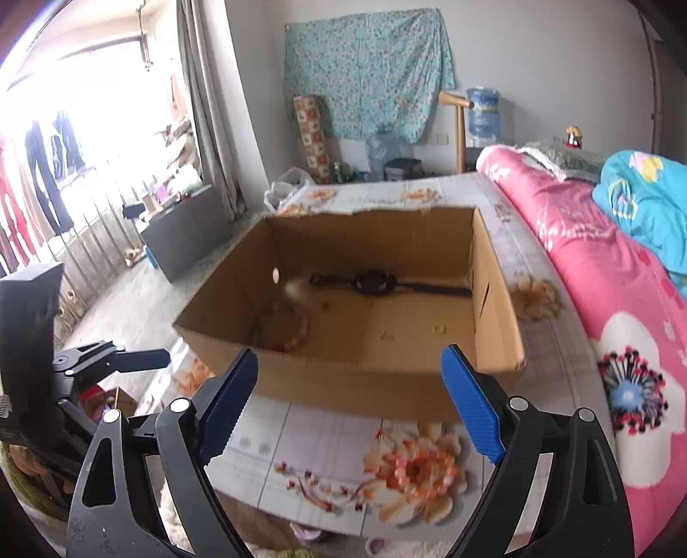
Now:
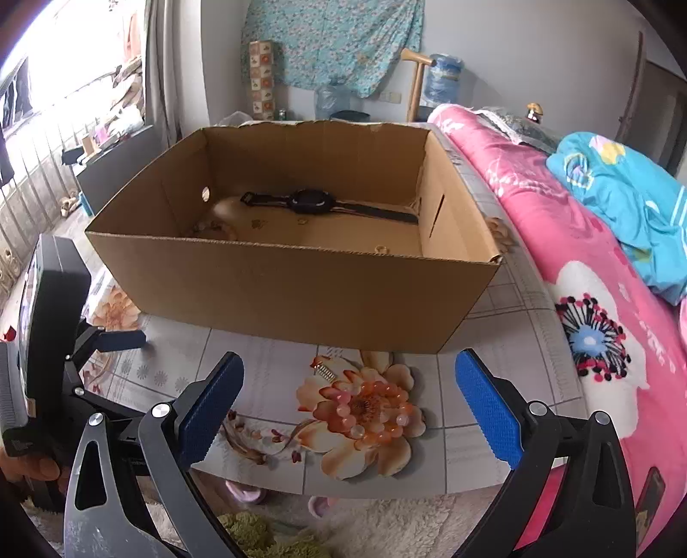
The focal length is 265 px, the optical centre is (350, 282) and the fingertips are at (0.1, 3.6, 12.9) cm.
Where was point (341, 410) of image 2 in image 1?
[398, 472]
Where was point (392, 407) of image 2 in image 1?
[441, 470]
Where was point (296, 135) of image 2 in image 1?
[353, 223]
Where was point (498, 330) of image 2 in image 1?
[539, 399]
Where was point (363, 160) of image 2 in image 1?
[418, 242]
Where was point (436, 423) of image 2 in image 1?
[476, 483]
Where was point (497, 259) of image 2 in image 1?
[523, 365]
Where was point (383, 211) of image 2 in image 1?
[440, 288]
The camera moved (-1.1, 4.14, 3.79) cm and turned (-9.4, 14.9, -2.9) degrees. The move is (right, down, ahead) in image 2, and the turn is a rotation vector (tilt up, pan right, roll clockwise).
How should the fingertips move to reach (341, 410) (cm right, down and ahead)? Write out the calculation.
In image 1: (398, 472)
Lens distortion: too large to triangulate
Depth ≈ 16.8 cm
Right of the camera ≈ -0.7 cm
Down from the camera ≈ 8.9 cm
From the fingertips = (right, down, depth) - fingertips = (-0.7, 8.9, 16.8) - (0.1, 3.6, 12.9) = (-0.8, 5.3, 3.9) cm
Is that point where the fingertips would close? no
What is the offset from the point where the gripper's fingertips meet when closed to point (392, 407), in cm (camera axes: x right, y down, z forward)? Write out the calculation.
In image 1: (441, 470)
Lens distortion: too large to triangulate
Depth ≈ 17.6 cm
Right of the camera ≈ 3.0 cm
Down from the camera ≈ 9.2 cm
From the fingertips = (right, down, depth) - fingertips = (3.0, 9.2, 17.6) - (0.1, 3.6, 12.9) = (2.9, 5.6, 4.7) cm
Is that point where the fingertips would close? no
